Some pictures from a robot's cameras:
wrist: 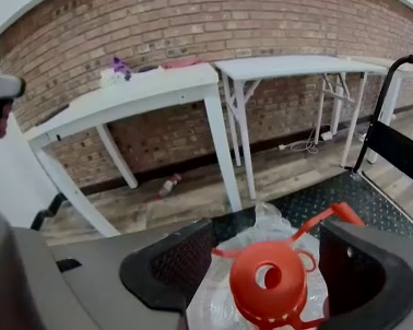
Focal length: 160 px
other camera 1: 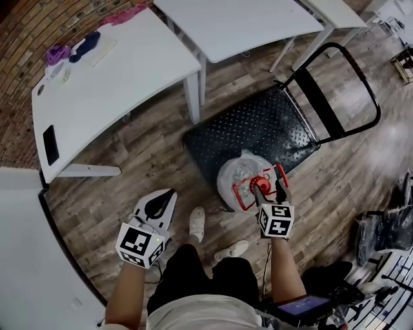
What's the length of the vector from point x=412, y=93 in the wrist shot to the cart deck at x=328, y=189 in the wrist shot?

approx. 2434 millimeters

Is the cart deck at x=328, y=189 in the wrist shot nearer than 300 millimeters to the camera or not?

no

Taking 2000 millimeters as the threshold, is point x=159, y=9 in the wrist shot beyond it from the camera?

no

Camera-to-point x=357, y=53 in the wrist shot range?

approx. 804 millimeters

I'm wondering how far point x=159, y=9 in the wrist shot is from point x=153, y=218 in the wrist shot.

approx. 1240 millimeters

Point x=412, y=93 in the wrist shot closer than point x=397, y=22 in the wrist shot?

no

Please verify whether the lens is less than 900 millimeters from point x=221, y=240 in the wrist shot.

yes

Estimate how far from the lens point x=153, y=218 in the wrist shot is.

approx. 1102 millimeters

